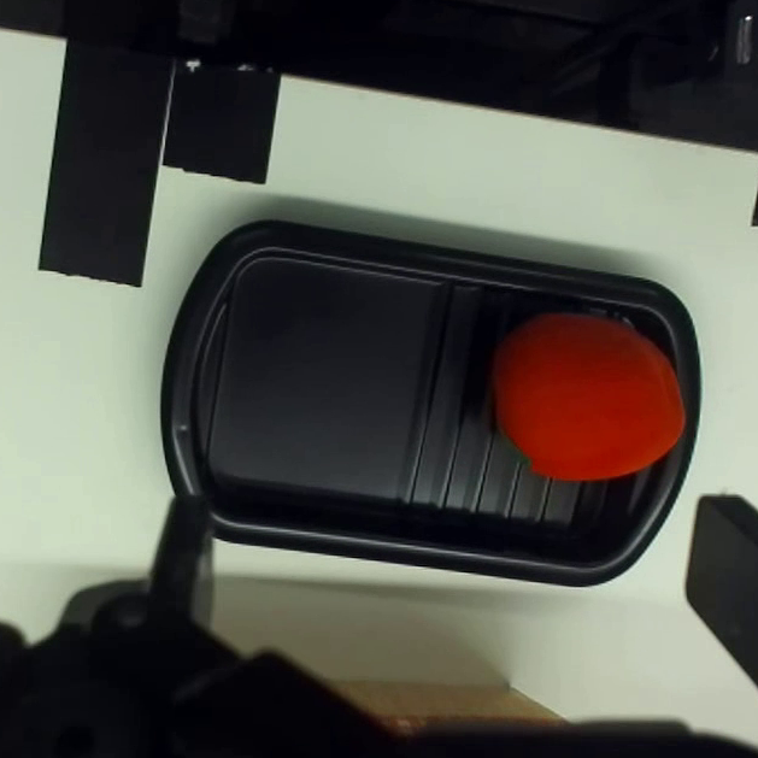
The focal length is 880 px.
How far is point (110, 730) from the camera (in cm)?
11.3
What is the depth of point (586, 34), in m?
0.418
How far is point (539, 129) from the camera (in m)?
0.428
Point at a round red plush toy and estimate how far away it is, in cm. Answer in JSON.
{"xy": [586, 386], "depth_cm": 38.2}
